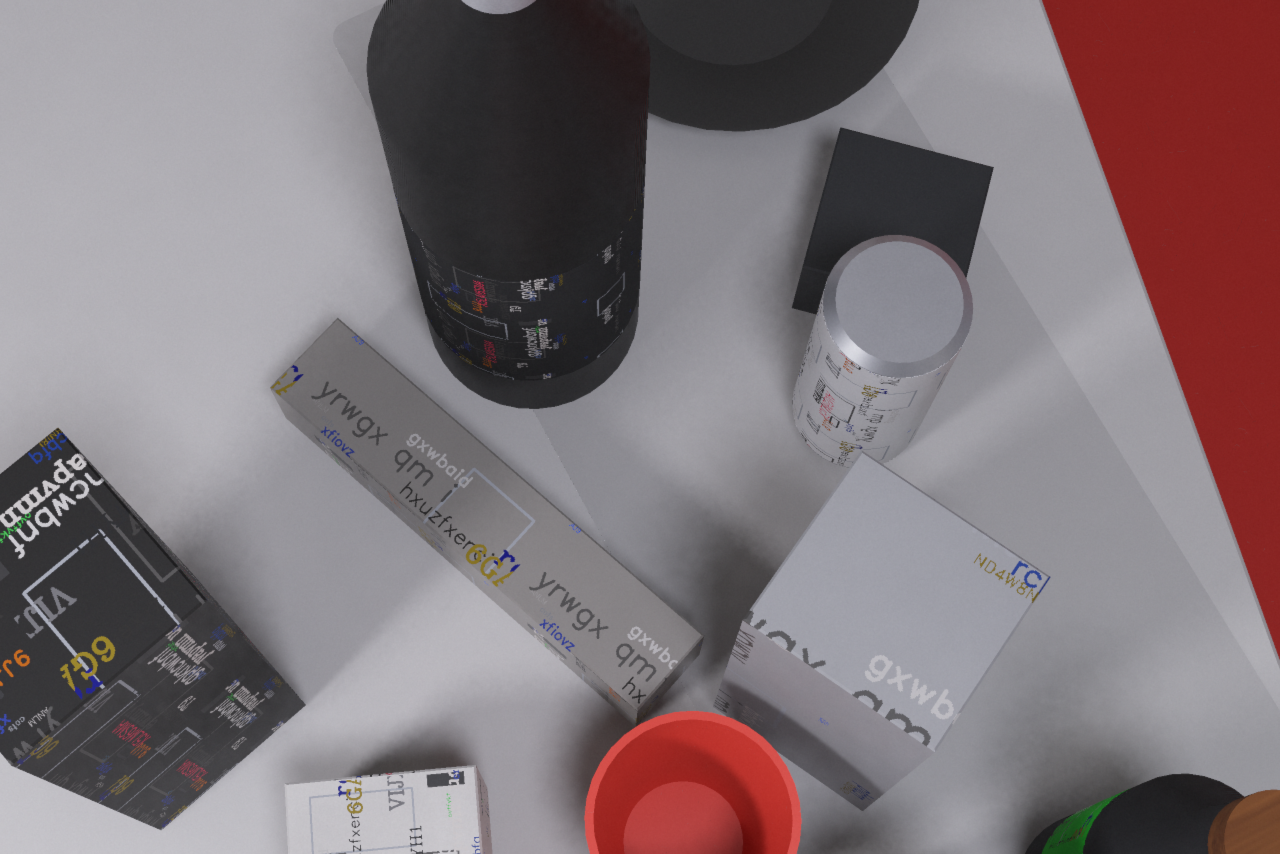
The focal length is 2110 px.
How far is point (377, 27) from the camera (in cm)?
65.1
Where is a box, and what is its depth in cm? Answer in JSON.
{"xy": [117, 649], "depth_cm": 61.8}
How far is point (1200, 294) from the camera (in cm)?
164.4
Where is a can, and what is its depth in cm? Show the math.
Location: (880, 348)
Opposite edges: (815, 320), (942, 383)
Span in the image = √((942 − 815)² + (383 − 320)²) = 142 px
Physical span ≈ 5.3 cm
Depth = focal length × physical span / span in the image = 2110 × 5.3 / 142 = 78.8 cm
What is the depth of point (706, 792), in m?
0.820
